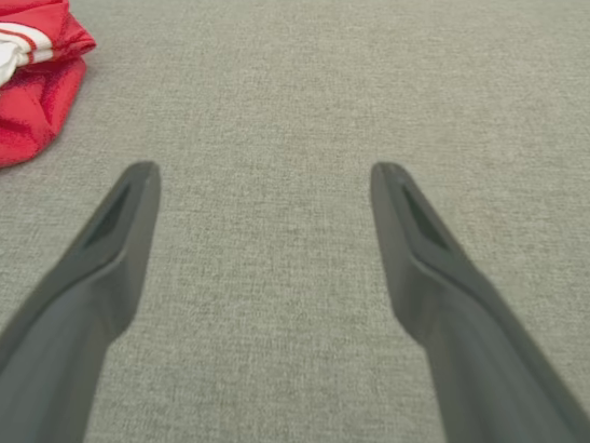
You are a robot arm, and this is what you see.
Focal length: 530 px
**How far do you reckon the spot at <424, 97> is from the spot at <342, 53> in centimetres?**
About 6.3 cm.

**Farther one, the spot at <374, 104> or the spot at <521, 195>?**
The spot at <374, 104>.

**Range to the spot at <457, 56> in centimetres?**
About 31.4 cm.

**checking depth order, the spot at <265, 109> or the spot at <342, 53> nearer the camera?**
The spot at <265, 109>.

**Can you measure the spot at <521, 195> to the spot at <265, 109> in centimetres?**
About 12.7 cm.

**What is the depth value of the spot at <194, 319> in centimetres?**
About 19.4 cm.

